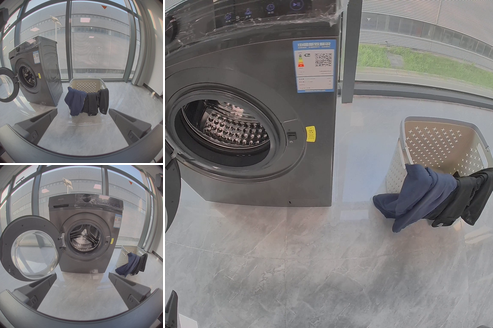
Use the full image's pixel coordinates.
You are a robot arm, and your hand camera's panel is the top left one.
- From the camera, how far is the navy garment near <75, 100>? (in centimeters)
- The camera is 47.4 cm from the navy garment near <75, 100>.
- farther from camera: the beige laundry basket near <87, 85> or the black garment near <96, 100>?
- The beige laundry basket is further away.
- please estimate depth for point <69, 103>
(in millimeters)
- About 496 mm.
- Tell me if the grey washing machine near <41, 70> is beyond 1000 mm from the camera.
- no
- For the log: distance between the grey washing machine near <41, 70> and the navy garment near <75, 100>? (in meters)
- Somewhere around 0.419 m.
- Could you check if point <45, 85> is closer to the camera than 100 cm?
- yes
